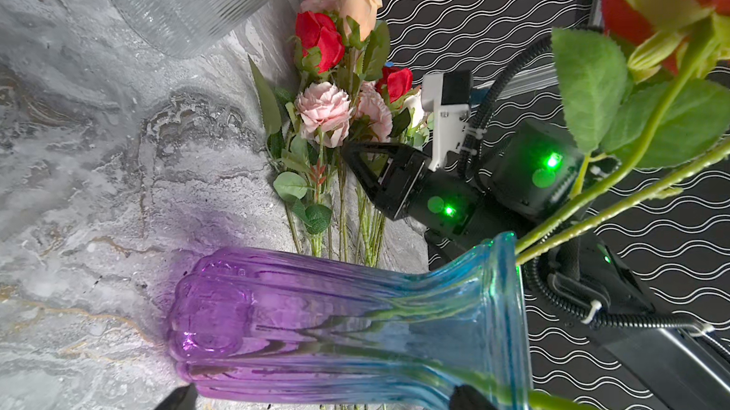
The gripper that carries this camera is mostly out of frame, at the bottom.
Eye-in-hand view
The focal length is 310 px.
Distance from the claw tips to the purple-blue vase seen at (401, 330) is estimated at 78mm.
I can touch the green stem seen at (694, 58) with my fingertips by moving 149mm to the right, 84mm up and 75mm forward.
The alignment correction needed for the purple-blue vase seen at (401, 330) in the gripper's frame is 40mm to the right and 34mm down.
